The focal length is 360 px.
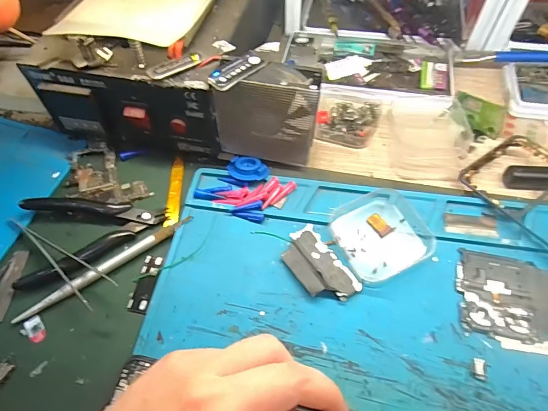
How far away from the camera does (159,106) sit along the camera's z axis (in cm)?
28.4

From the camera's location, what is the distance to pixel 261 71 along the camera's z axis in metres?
0.265

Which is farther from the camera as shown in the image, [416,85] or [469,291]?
[416,85]

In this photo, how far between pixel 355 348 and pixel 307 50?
12.83 inches

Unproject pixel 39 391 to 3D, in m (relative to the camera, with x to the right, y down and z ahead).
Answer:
(-0.154, 0.122, 0.230)

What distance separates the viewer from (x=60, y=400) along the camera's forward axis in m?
0.227

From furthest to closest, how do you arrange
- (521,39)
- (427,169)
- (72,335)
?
(521,39) > (427,169) > (72,335)

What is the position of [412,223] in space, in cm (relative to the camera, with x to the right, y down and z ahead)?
(10.7, 1.4, 28.7)

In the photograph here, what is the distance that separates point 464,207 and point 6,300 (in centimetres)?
36.2

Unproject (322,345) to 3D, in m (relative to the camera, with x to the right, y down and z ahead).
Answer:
(0.032, 0.093, 0.244)

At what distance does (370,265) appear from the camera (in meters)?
0.272

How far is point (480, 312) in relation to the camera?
0.251m

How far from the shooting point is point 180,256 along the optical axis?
0.279 metres

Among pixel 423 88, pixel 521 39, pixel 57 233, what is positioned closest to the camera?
pixel 57 233

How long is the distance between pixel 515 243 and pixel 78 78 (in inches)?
14.09

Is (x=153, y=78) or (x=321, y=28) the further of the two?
(x=321, y=28)

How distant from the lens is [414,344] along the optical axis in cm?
24.4

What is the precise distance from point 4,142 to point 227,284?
0.274 meters

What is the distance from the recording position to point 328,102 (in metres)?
0.369

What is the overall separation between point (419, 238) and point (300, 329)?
114mm

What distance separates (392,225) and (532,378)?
125 millimetres

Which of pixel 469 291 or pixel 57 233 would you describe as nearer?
pixel 469 291

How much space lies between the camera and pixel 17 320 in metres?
0.252
